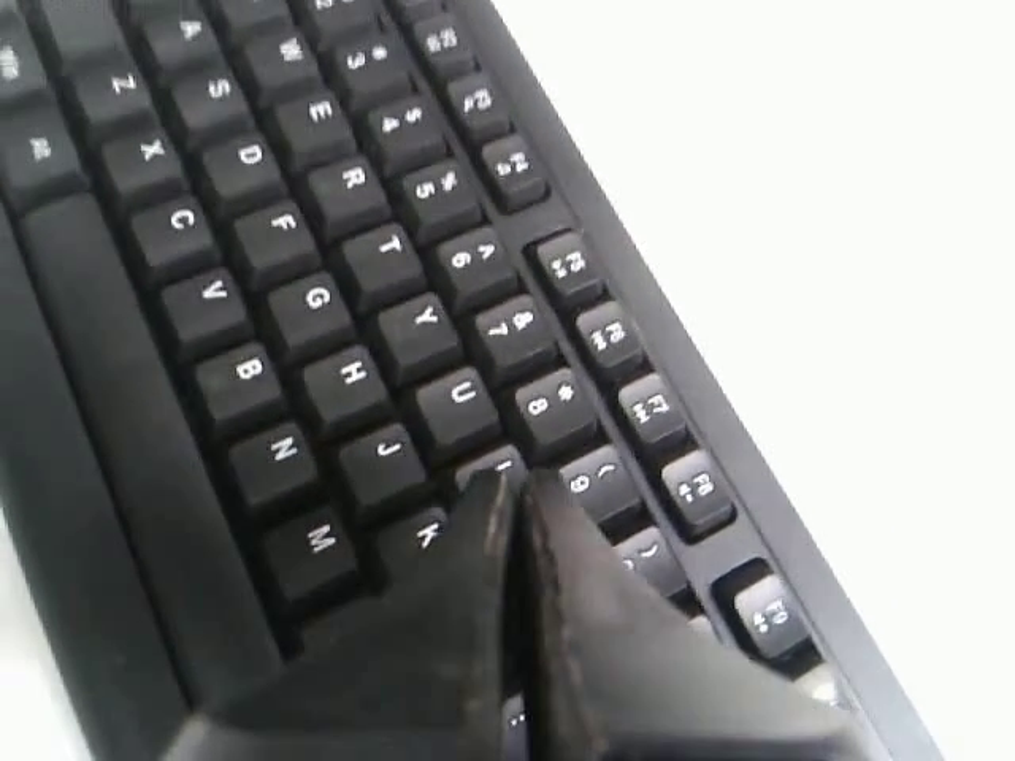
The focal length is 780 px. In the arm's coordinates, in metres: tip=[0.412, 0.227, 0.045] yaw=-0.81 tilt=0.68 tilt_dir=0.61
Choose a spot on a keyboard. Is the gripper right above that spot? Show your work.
Keyboard: pixel (322, 273)
Spot straight below the gripper: (488, 575)
Gap right in the picture ≈ -0.038 m
Gap up in the picture ≈ 0.062 m
Picture right, in the arm's axes = (cos(yaw), sin(yaw)) = (cos(-0.81), sin(-0.81)) = (0.689, -0.724)
Picture up, in the arm's axes = (-sin(yaw), cos(yaw)) = (0.724, 0.689)
Move = gap right × picture right + gap up × picture up = -0.038 × (0.689, -0.724) + 0.062 × (0.724, 0.689) = (0.019, 0.070) m
New position = tip + move = (0.412, 0.227) + (0.019, 0.070) = (0.431, 0.297) m
Length of the move = √(0.019² + 0.070²) = 0.073 m
Lined up (within 0.02 m)? 0.073 ≥ 0.02, so no
